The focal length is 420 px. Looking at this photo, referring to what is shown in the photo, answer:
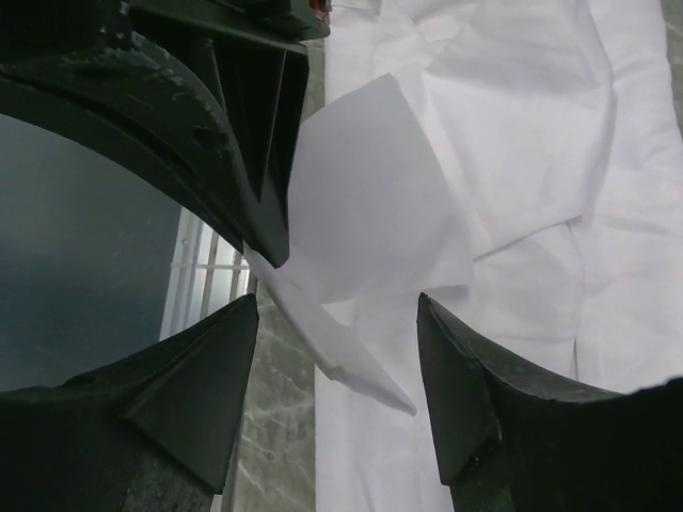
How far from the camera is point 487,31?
0.374 m

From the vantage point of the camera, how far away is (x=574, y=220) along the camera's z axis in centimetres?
31.0

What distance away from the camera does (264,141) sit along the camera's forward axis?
134mm

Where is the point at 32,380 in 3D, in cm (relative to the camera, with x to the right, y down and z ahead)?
(-32.9, 13.1, 43.1)

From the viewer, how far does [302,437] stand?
33.6 centimetres

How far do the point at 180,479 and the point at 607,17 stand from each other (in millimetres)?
432

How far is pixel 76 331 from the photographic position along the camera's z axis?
43.0cm

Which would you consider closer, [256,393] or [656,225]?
[656,225]

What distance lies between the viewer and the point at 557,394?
6.5 centimetres

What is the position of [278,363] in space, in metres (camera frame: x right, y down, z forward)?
(-0.061, 0.093, 0.358)

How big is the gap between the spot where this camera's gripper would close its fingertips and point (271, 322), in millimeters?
232

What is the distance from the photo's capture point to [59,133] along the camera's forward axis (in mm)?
102

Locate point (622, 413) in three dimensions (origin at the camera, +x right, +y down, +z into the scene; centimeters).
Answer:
(2.6, 1.5, 4.0)

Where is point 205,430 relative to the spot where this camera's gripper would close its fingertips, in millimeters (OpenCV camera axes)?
(-28, 23, -52)

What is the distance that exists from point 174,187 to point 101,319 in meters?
0.374

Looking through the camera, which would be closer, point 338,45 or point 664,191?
point 664,191

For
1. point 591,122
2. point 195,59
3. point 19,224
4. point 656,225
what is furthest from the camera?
point 19,224

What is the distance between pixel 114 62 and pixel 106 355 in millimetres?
422

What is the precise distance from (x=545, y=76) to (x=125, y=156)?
1.143ft

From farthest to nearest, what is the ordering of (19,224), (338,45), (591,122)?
(19,224), (338,45), (591,122)

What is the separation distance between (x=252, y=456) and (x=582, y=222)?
31.8 cm

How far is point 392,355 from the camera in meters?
0.329

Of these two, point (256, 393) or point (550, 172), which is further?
point (256, 393)

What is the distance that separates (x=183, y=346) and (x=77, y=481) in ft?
0.131

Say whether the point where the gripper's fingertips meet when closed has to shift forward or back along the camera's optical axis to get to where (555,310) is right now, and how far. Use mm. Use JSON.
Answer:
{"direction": "forward", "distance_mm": 144}

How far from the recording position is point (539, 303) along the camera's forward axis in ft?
0.985

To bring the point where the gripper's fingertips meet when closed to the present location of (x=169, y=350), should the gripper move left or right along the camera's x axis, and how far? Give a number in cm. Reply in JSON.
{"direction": "left", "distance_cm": 3.5}
